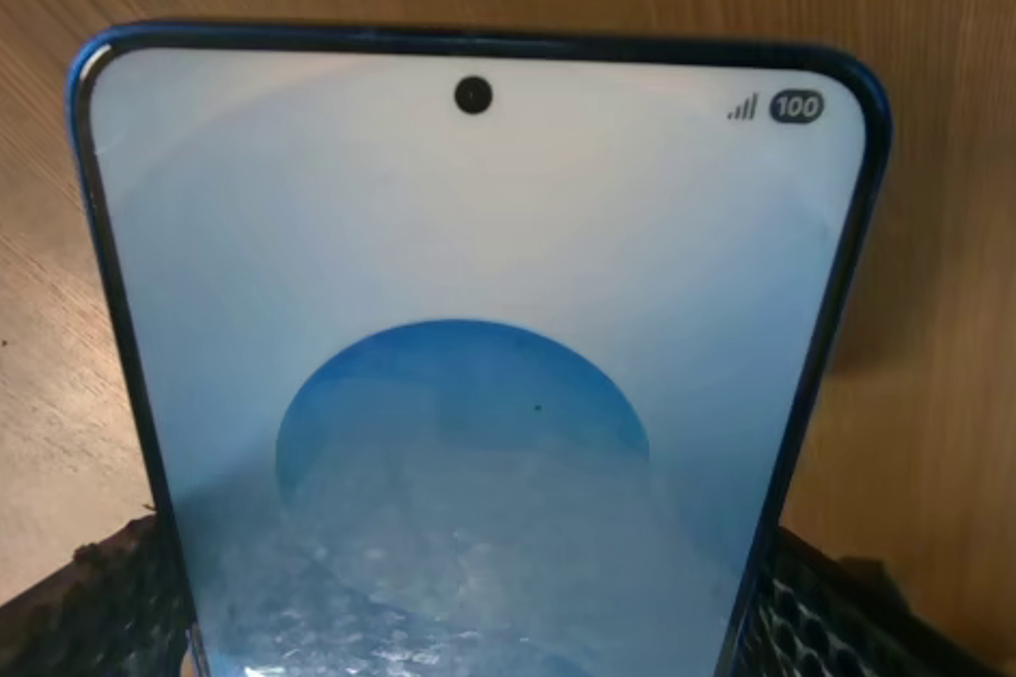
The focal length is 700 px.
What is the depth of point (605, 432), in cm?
7.8
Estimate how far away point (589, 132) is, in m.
0.064
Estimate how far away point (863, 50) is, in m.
0.251
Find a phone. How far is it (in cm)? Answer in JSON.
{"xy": [479, 246], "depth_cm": 7.0}
